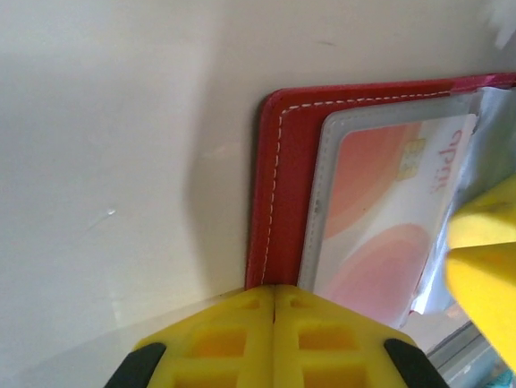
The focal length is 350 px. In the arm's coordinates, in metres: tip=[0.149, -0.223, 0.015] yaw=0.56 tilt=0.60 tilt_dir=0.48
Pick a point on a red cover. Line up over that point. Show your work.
Red cover: at (292, 115)
Going straight down, the gripper lands at: (269, 297)
Gap right in the picture ≈ 0.003 m
Gap up in the picture ≈ 0.052 m
Picture right, in the arm's axes = (cos(yaw), sin(yaw)) = (cos(0.56), sin(0.56)) = (0.847, 0.531)
Picture up, in the arm's axes = (-sin(yaw), cos(yaw)) = (-0.531, 0.847)
Move = gap right · picture right + gap up · picture up = 0.003 · (0.847, 0.531) + 0.052 · (-0.531, 0.847) = (-0.025, 0.046) m
Goal = tip + move = (0.149, -0.223) + (-0.025, 0.046) = (0.124, -0.177) m
Length of the move = √((-0.025)² + 0.046²) = 0.052 m
Lined up before the move (within 0.02 m)? 0.052 ≥ 0.02, so no
